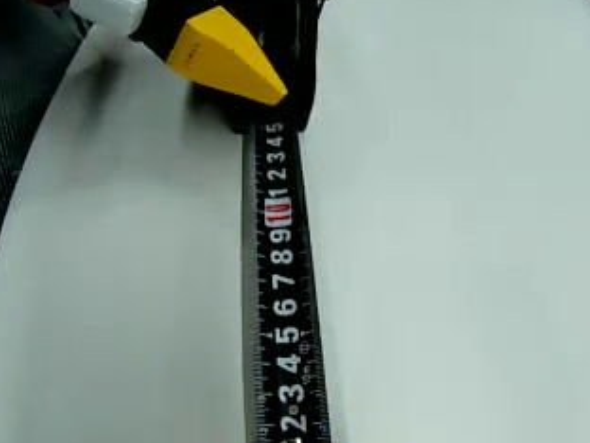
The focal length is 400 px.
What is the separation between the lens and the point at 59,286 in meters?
0.154

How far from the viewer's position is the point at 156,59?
238 mm

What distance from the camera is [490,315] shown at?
5.79 inches

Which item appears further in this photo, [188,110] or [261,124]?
[188,110]

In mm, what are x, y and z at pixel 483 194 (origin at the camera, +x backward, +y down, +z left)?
(-178, -15, -91)

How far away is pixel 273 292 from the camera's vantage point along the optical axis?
12.8 cm

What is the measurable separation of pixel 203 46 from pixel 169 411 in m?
0.142

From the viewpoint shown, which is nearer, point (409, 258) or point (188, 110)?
point (409, 258)

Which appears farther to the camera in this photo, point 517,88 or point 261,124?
point 517,88

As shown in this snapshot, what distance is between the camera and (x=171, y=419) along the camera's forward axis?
127mm

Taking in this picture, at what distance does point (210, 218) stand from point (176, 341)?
0.055 m

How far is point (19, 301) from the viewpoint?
0.491 feet

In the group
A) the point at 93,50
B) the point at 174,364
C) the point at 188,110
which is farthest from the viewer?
the point at 93,50

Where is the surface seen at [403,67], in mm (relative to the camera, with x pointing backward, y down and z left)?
(-229, -96, -66)

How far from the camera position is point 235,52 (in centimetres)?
15.1

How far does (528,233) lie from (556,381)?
7.0 centimetres

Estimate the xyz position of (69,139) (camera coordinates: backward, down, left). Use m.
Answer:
(-0.202, -0.050, 0.130)

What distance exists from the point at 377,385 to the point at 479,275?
6.5 centimetres

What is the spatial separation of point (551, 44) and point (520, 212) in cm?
20.4

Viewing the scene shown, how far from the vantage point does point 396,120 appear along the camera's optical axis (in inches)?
7.99

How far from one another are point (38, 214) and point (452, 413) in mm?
209

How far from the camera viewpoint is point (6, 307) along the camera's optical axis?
0.148 metres

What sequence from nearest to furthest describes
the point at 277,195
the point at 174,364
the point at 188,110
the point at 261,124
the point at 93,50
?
the point at 174,364 < the point at 277,195 < the point at 261,124 < the point at 188,110 < the point at 93,50
